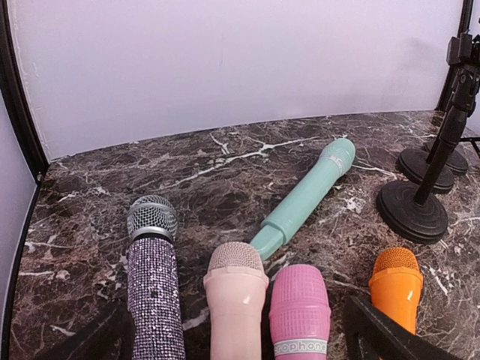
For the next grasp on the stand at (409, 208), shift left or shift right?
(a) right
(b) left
a

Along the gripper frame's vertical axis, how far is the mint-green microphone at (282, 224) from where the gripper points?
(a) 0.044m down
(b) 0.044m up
a

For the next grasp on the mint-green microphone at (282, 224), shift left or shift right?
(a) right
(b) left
a

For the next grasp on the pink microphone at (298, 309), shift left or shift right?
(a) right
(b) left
a

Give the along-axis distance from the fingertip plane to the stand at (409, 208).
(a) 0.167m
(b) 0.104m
a

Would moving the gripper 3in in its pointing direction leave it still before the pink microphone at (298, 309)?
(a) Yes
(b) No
b

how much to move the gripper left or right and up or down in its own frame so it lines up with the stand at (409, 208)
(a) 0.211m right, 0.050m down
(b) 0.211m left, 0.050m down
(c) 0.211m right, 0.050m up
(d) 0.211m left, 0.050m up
a

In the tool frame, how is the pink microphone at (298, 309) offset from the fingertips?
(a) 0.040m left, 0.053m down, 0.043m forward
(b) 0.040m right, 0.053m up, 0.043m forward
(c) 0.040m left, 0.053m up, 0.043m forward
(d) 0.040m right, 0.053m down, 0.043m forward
d

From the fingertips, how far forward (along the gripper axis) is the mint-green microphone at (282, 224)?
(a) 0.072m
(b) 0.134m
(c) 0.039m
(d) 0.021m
b

